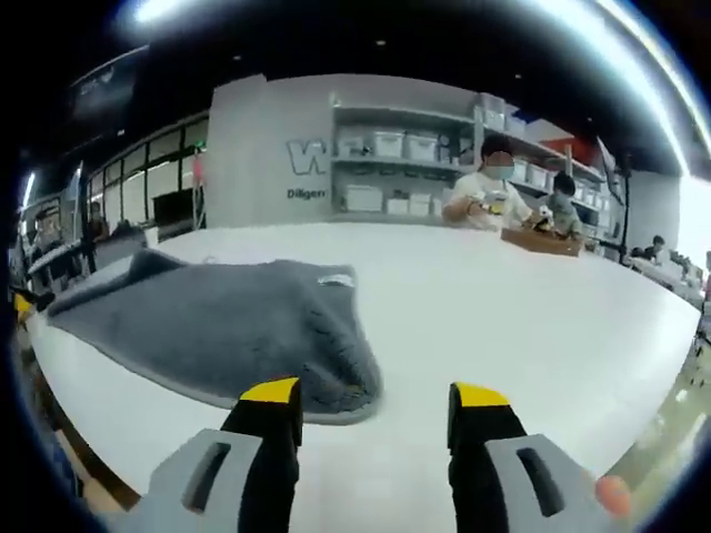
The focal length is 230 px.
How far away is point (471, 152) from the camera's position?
2.552 metres

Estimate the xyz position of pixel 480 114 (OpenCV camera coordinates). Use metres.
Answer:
(1.189, -1.723, 1.844)

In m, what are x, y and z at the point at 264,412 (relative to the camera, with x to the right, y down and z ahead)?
(-0.040, 0.053, 0.074)

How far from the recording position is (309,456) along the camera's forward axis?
0.355 ft

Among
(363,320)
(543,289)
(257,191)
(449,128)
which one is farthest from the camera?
(257,191)

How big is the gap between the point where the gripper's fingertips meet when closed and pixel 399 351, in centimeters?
9.3

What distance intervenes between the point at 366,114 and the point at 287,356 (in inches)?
101.22

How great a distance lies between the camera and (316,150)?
2.482 metres

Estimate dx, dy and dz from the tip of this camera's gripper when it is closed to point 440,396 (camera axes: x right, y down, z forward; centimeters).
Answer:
(4.4, 3.8, 3.1)

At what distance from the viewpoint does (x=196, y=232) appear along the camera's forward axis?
3.372 ft

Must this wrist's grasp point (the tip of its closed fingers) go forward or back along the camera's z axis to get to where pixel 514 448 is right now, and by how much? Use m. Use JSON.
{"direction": "back", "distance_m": 0.078}

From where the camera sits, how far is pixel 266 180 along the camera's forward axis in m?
2.533

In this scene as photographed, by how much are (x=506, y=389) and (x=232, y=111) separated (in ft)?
11.400

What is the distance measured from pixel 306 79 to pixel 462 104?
2.074 metres

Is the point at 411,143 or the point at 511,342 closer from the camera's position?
the point at 511,342

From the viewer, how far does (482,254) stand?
627 mm

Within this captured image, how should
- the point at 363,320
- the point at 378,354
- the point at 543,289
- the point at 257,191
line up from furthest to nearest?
1. the point at 257,191
2. the point at 543,289
3. the point at 363,320
4. the point at 378,354

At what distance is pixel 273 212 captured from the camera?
2.686 metres

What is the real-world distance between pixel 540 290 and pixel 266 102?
10.759 feet

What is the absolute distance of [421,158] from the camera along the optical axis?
6.683ft

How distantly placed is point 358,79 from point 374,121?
2.401 feet

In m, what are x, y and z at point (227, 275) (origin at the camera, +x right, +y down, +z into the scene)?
(-0.256, -0.002, 0.371)

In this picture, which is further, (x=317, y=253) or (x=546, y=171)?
(x=546, y=171)

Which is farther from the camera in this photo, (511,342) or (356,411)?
(511,342)

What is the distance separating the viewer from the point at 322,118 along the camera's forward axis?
92.39 inches

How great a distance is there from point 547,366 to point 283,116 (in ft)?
10.501

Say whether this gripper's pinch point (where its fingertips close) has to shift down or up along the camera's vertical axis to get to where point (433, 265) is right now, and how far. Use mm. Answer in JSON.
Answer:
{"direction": "up", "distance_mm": 79}
